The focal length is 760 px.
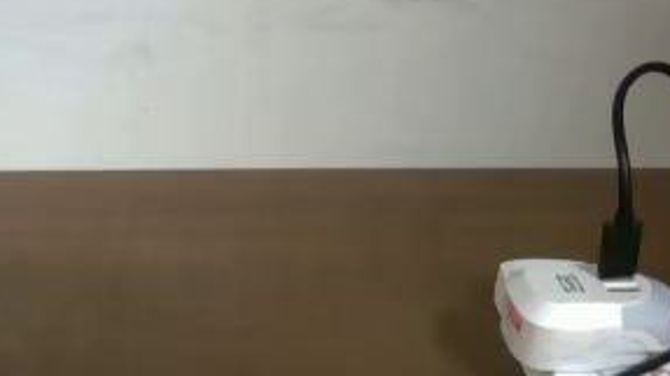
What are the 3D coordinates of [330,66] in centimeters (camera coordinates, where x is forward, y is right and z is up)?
(60.1, -0.6, 9.1)

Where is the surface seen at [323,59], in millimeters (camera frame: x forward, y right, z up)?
(597, -12, 96)

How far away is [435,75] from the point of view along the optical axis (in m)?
0.61

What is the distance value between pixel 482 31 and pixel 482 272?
19.7 cm

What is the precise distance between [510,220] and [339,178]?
13.3 cm

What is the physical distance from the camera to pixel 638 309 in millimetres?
362

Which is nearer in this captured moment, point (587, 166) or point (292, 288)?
point (292, 288)

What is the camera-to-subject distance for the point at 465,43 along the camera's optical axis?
0.60m

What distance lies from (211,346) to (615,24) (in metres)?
0.39

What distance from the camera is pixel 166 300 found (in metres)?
0.44

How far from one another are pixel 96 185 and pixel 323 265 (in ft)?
0.69

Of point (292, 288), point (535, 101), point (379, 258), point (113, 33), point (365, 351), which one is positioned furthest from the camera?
point (535, 101)

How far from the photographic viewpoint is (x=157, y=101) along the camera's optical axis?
23.50 inches

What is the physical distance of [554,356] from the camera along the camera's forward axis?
1.178 feet

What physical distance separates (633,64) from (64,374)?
0.47 meters

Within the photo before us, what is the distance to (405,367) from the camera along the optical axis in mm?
401

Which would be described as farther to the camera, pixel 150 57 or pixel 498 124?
pixel 498 124

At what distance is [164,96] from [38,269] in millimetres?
188

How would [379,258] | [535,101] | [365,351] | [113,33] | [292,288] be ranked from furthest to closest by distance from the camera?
[535,101], [113,33], [379,258], [292,288], [365,351]

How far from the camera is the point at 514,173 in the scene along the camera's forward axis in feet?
2.09

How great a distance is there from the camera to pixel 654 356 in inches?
14.49

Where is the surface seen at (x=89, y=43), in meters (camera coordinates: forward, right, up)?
(0.572, -0.187, 0.112)
